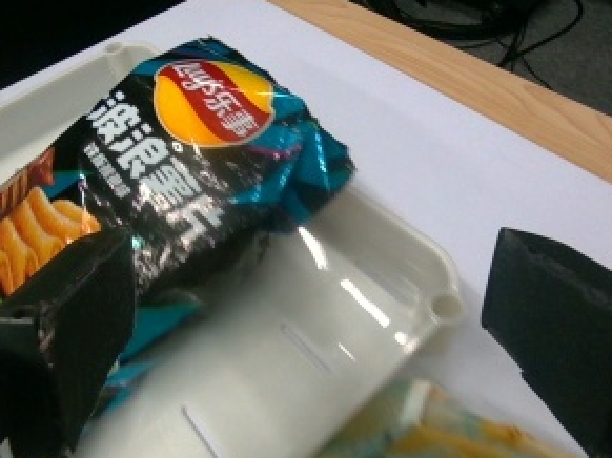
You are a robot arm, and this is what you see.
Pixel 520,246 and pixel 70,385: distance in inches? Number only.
3.2
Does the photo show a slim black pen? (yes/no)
no
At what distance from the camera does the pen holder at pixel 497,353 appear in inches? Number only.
pen holder not visible
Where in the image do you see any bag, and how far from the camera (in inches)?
179,158, 8.0 inches
